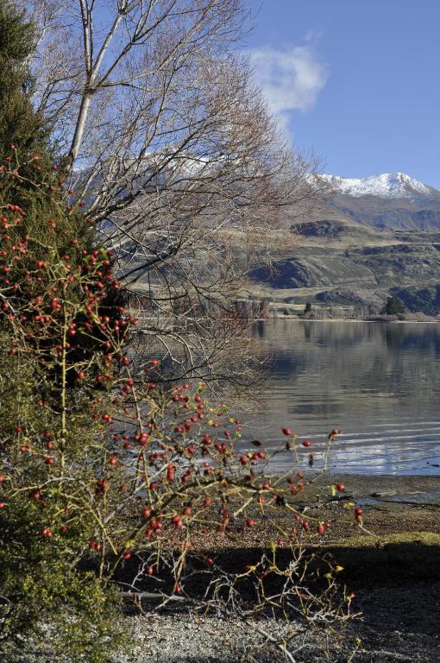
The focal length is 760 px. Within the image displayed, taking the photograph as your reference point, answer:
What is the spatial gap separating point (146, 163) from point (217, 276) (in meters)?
3.13

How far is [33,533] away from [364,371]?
65.7 metres

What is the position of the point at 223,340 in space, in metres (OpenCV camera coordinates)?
(0.09, 0.20, 16.77)

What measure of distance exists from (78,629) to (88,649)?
0.47 m

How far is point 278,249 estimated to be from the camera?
17562 millimetres

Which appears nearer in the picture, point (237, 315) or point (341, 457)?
point (237, 315)

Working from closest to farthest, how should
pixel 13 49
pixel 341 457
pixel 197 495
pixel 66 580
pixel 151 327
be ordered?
pixel 197 495
pixel 66 580
pixel 13 49
pixel 151 327
pixel 341 457

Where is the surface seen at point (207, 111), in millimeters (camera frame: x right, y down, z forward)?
(-268, -4702, 16281)

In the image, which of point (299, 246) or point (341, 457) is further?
point (341, 457)

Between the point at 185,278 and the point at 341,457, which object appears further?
the point at 341,457

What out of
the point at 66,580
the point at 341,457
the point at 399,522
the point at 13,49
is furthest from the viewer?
the point at 341,457

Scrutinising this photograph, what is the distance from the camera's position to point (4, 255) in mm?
8492

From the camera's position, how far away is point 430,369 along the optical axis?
7425 centimetres

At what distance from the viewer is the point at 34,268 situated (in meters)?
9.38

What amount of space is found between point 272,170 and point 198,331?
438 centimetres

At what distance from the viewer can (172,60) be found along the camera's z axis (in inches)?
650

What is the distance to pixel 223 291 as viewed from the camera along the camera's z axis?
1702 cm

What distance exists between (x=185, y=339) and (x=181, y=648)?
9.35m

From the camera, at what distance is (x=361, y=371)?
69.8 m

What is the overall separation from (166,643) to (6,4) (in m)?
11.3

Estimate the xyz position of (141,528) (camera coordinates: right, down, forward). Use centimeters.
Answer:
(-55, 137, 527)

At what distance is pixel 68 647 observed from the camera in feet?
21.5

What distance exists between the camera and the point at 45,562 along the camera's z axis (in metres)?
6.10
